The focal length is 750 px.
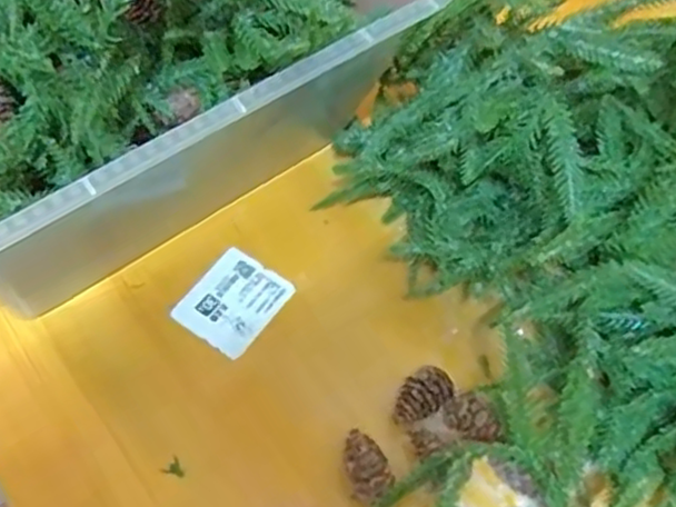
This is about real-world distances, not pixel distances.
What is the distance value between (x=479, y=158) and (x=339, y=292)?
0.387ft

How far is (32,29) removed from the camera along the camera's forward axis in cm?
32.5

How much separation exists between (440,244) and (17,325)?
24.0 centimetres

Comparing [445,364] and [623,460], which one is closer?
[623,460]

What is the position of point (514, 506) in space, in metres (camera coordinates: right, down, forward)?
(0.087, 0.125, 0.377)

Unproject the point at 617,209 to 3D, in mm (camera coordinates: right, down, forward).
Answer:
(150, -24, 411)

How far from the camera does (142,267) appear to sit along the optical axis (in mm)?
438

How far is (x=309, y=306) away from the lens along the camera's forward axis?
452 mm

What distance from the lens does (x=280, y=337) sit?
44.7cm

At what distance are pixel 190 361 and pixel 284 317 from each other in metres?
0.06

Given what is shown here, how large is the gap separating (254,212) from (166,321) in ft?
0.29

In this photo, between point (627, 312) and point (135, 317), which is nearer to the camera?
point (627, 312)

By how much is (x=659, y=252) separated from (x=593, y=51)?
0.12 metres

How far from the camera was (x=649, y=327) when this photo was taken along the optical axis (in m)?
0.37

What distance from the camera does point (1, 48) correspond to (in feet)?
1.08

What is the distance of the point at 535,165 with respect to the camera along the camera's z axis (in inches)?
15.84

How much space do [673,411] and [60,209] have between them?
0.30m

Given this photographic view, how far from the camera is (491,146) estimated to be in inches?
15.83

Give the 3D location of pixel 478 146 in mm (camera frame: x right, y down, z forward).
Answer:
(74, -57, 401)

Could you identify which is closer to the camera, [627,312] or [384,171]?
[627,312]

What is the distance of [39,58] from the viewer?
33.6 centimetres
